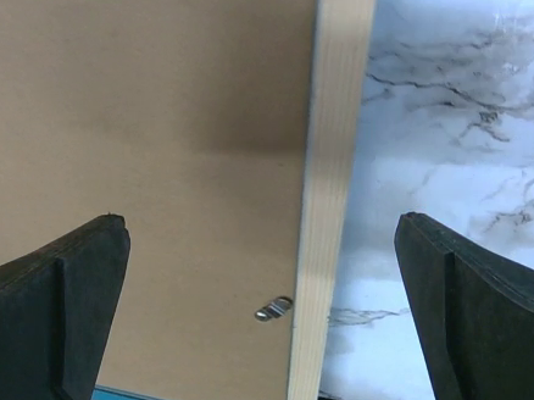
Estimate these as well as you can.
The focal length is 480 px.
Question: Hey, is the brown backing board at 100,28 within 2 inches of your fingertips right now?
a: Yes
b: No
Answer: b: No

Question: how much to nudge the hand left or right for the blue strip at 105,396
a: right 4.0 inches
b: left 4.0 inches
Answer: b: left 4.0 inches

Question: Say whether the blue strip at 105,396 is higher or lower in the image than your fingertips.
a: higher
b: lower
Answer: b: lower

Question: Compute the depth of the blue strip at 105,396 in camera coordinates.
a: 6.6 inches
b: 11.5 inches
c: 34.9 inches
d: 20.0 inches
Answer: b: 11.5 inches

